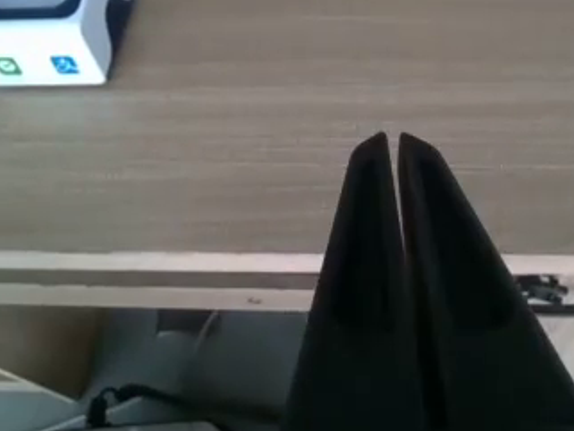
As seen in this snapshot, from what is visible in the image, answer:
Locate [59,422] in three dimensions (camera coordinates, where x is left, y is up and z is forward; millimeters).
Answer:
(370, -340, 1015)

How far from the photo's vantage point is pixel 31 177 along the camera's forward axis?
0.437 m

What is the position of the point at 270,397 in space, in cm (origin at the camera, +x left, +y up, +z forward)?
(2.4, -29.5, 97.3)

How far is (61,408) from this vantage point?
102.7 cm

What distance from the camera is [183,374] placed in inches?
39.85

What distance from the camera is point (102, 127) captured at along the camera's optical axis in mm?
453

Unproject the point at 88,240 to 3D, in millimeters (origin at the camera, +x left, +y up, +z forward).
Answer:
(132, -16, 408)

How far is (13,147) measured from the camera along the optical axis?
452mm

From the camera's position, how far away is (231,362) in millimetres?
1010

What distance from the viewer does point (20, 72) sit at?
1.478 ft

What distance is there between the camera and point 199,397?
3.243 feet

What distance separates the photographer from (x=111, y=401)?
1.007 meters
